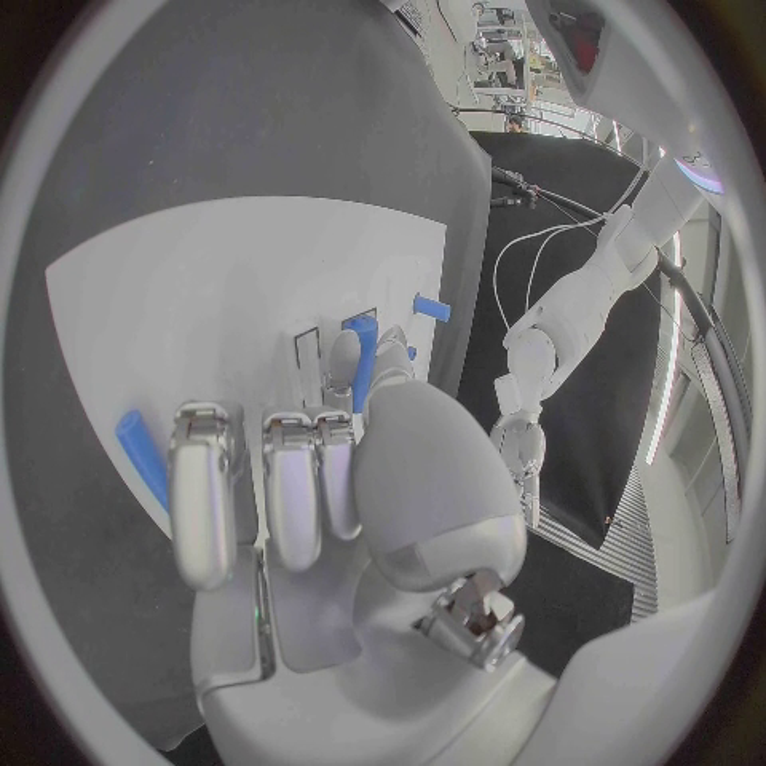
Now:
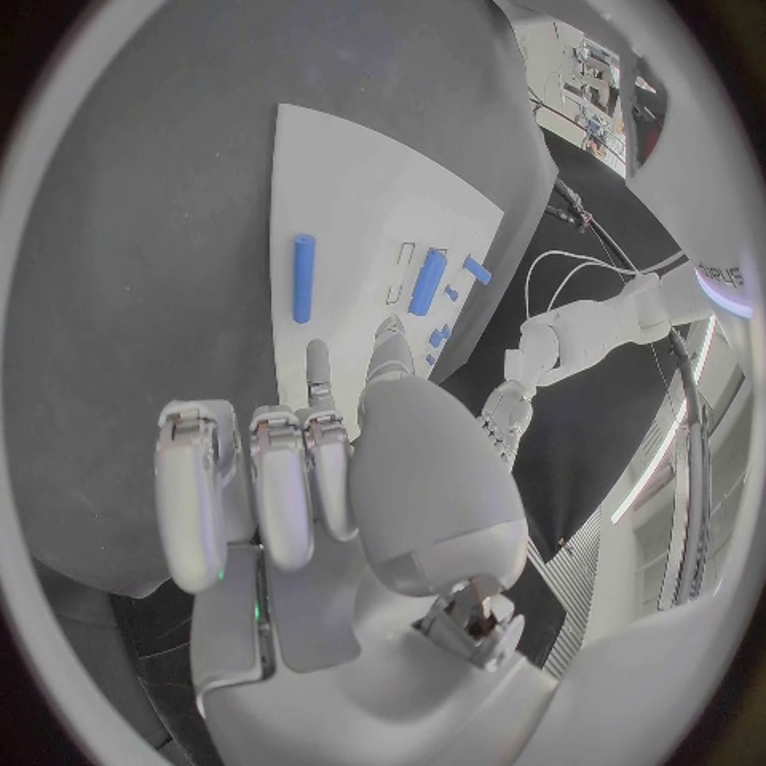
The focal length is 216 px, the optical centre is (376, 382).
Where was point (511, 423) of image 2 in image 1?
[524, 463]
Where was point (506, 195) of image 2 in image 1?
[443, 204]
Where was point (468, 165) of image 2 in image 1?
[373, 183]
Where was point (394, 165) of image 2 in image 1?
[238, 234]
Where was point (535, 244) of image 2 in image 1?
[491, 246]
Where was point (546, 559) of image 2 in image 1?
[598, 544]
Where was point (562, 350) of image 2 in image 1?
[558, 346]
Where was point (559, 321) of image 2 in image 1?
[544, 315]
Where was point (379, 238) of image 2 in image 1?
[253, 350]
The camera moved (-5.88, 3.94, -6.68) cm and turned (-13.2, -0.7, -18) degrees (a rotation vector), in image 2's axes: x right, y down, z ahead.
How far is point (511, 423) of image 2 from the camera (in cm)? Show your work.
In image 1: (524, 463)
Lens distortion: too large to triangulate
Estimated depth: about 34.5 cm
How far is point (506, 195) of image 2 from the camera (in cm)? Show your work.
In image 1: (443, 204)
Lens distortion: too large to triangulate
Estimated depth: about 27.9 cm
